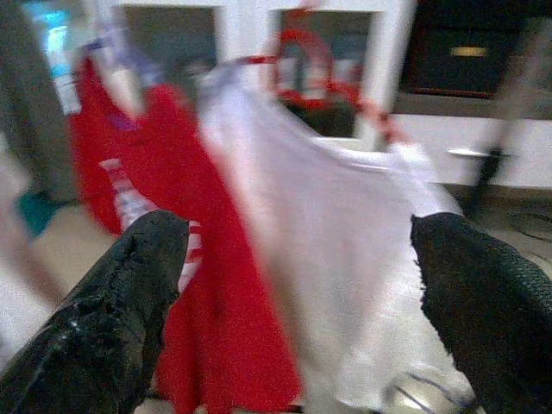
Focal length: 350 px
From the viewpoint of this photo, the point at (123,392) is 6.3 centimeters away.
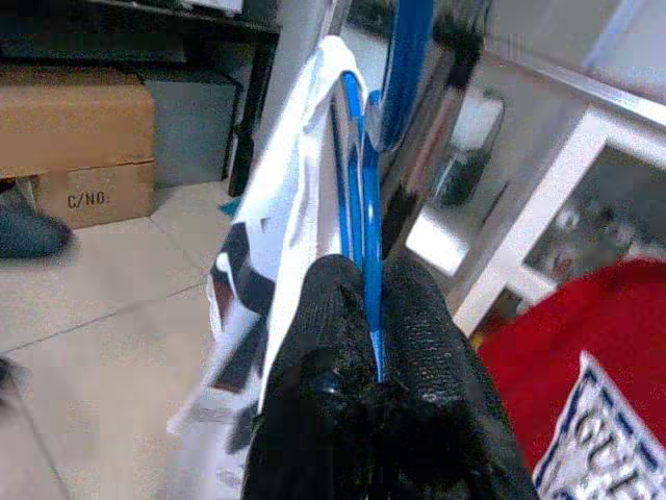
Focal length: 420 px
From the viewpoint of this photo, the point at (415,356) is 6.5 centimeters away.
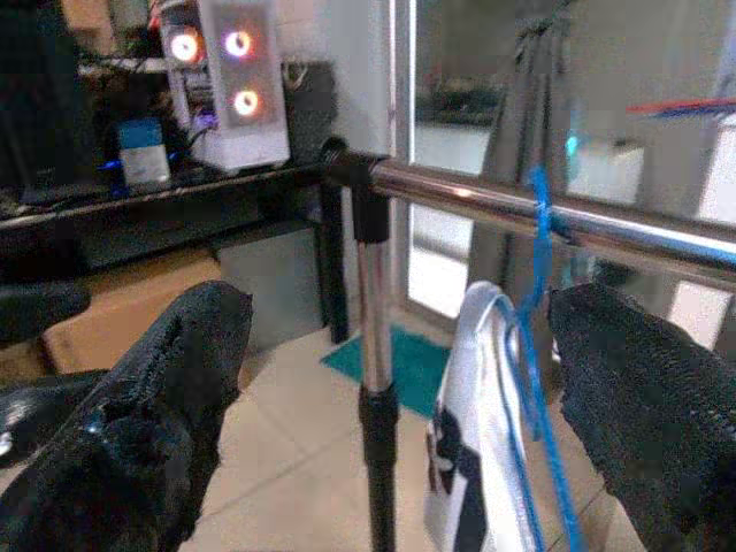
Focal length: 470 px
From the viewpoint of this photo, the point at (178,439) is 6.6 centimeters away.
